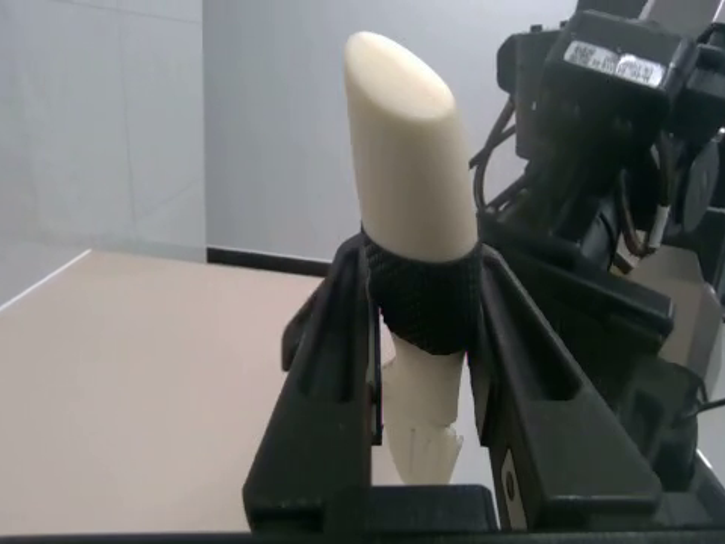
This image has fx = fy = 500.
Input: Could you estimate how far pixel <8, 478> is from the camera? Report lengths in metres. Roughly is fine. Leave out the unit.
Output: 0.45
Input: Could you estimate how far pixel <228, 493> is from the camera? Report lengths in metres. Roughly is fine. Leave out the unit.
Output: 0.46
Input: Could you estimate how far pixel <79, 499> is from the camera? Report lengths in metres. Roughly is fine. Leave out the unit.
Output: 0.44
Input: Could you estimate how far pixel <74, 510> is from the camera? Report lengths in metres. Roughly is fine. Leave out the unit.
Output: 0.43
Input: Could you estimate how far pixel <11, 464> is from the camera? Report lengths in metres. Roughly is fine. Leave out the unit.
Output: 0.46
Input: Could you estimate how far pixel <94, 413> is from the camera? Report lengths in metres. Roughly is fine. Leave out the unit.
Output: 0.54
